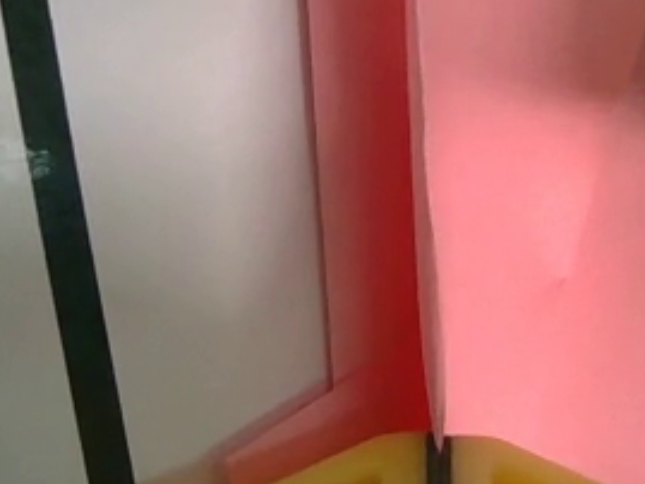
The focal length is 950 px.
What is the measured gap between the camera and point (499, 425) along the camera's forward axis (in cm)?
11.5

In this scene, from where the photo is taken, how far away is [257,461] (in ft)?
0.303

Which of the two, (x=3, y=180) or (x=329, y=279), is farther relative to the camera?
(x=329, y=279)

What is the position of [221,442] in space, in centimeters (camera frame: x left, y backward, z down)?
(0.9, -9.0, 1.8)

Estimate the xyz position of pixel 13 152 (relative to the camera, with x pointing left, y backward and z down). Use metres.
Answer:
(0.024, -0.075, -0.007)

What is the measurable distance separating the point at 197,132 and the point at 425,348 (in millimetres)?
36

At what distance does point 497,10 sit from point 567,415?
0.175 ft

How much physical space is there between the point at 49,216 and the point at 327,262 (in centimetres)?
3.0

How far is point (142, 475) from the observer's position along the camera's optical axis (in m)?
0.085

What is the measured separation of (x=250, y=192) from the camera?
9.1 centimetres

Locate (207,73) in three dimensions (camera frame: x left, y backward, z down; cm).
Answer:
(1.0, -8.7, -1.5)

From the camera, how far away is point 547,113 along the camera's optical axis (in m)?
0.117

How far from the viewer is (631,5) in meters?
0.129

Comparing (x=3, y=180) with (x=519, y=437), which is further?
(x=519, y=437)

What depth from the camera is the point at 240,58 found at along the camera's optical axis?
89 mm

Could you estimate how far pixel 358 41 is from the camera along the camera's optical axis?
0.323ft

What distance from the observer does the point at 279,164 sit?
9.3cm

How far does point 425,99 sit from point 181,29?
31mm

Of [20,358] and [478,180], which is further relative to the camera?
[478,180]

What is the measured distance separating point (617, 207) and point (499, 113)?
29 mm
